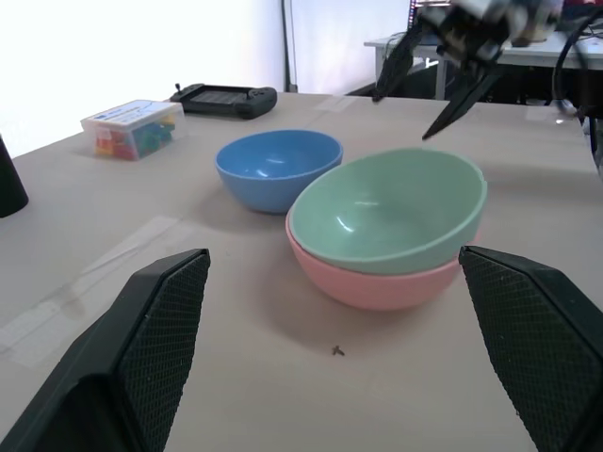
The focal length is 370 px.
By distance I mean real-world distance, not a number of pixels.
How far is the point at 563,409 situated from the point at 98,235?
0.41 meters

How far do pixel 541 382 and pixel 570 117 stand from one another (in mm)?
636

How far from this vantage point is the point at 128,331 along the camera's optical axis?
0.06 meters

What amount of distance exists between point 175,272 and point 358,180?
259mm

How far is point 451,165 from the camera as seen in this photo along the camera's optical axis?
0.895ft

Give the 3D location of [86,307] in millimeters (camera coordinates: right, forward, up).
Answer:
(-172, 295, -63)

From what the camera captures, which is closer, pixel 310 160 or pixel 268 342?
pixel 268 342

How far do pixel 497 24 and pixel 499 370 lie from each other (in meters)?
0.30

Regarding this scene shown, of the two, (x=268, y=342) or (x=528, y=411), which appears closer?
(x=528, y=411)

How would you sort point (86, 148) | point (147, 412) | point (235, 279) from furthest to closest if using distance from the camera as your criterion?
point (86, 148) → point (235, 279) → point (147, 412)

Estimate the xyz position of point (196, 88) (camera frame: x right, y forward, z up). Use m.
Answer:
(-0.214, 0.751, 0.282)

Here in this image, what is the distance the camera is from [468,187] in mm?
258

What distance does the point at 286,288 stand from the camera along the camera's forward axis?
0.946 ft

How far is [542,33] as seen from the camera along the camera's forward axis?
0.30 meters

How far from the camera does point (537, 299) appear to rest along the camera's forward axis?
2.75 inches

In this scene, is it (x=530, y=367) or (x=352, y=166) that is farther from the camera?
(x=352, y=166)

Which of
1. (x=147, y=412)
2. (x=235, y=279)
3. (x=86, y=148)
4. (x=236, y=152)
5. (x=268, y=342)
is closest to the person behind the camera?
(x=147, y=412)

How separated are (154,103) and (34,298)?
0.41 meters

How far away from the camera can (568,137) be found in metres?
0.49

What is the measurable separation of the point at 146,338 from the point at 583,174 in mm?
477

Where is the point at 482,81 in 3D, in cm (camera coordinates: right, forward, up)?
(15.3, 31.4, 12.5)

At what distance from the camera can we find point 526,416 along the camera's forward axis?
0.242 feet

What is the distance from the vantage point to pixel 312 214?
0.981 ft
